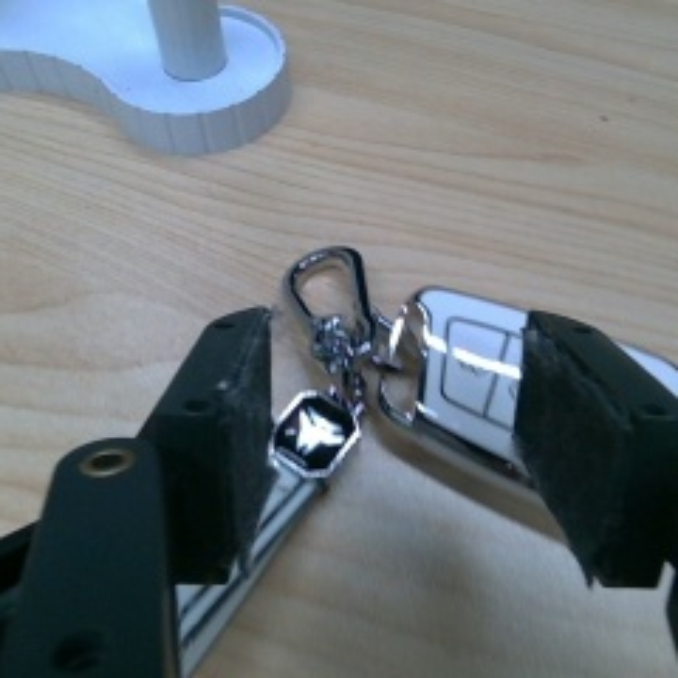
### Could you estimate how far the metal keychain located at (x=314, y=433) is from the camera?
Around 13.2 cm.

